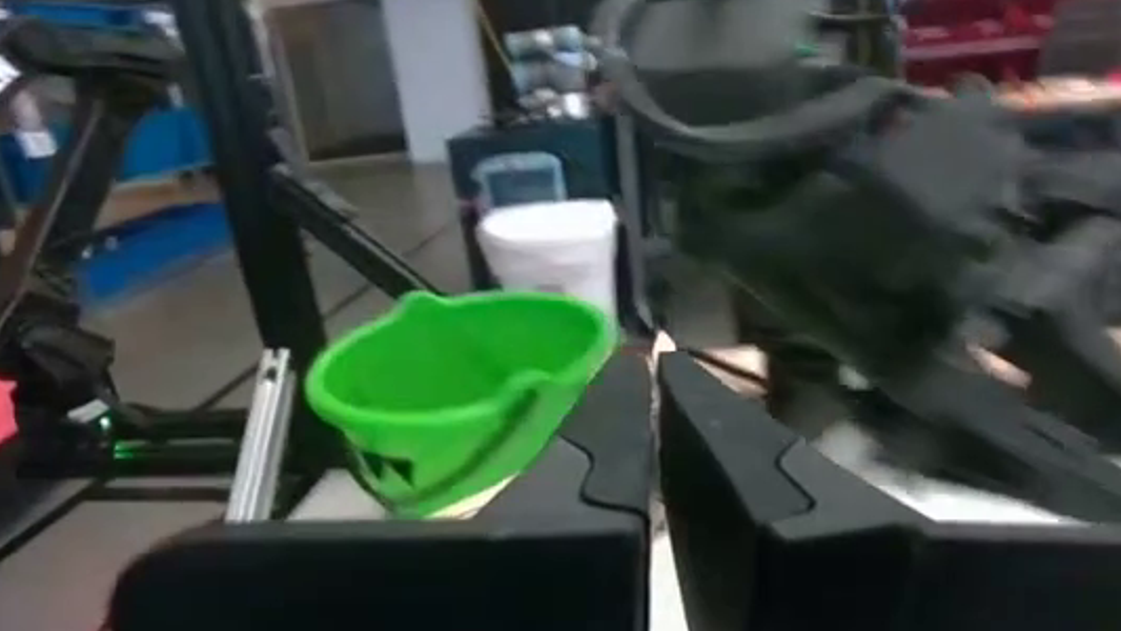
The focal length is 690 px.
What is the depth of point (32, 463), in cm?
55.9
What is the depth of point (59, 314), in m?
0.55
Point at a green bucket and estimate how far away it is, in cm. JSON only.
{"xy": [449, 385], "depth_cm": 44.3}
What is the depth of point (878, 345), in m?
0.23
